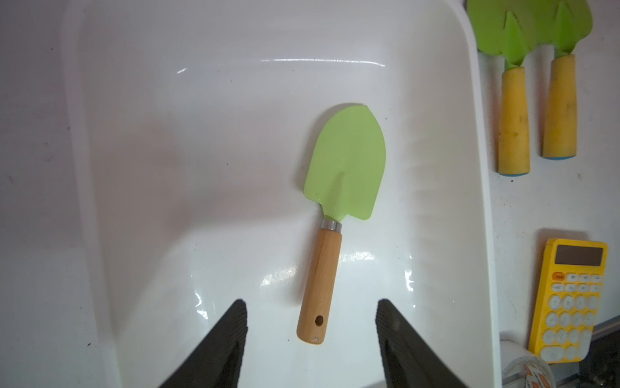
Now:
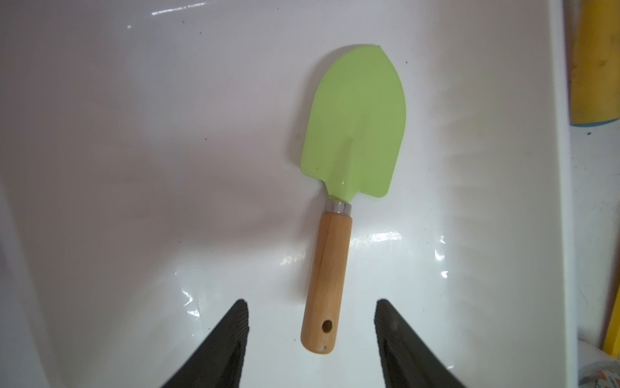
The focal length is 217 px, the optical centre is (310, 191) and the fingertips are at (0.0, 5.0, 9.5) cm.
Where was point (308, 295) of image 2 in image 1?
[304, 295]
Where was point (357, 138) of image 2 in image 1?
[348, 172]
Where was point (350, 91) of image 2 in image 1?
[345, 137]
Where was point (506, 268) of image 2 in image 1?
[454, 278]
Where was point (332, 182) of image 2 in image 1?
[327, 205]
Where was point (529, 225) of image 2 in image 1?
[467, 245]
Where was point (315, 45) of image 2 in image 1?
[319, 100]
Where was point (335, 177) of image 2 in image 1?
[329, 201]
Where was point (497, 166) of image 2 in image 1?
[447, 201]
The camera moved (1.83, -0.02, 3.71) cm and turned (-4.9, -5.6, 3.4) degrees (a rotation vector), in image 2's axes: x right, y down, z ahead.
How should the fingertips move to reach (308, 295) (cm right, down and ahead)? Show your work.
In image 1: (304, 295)
Lens distortion: small
Without the rotation = (304, 295) rotated by (4.9, 5.6, -3.4) degrees = (331, 273)
Parallax in x = 331 − 308 = 23 px
Pixels from centre = 331 − 310 = 21 px
Depth = (focal length × move right − pixels from centre × move ahead) / parallax = (217 × 1.83 − 21 × 3.71) / 23 = (397.11 − 77.91) / 23 = 319.2 / 23 = 13.9 cm
Right of the camera ≈ -0.1 cm
Down from the camera ≈ 6.3 cm
Offset = (right, down, depth) − fingertips = (-0.1, 6.3, 13.9) − (0.0, 5.0, 9.5) = (-0.1, 1.3, 4.4) cm
If I closed now, would that point be between the fingertips? no
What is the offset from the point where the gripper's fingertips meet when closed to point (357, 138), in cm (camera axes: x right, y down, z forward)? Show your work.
In image 1: (348, 172)
Lens distortion: small, but non-square pixels can throw off triangulation
Depth by eye ≈ 14.7 cm
Right of the camera ≈ 3.2 cm
Down from the camera ≈ -3.3 cm
Offset = (right, down, depth) − fingertips = (3.2, -3.3, 14.7) − (0.0, 5.0, 9.5) = (3.2, -8.3, 5.2) cm
If I closed now, would that point be between the fingertips? no
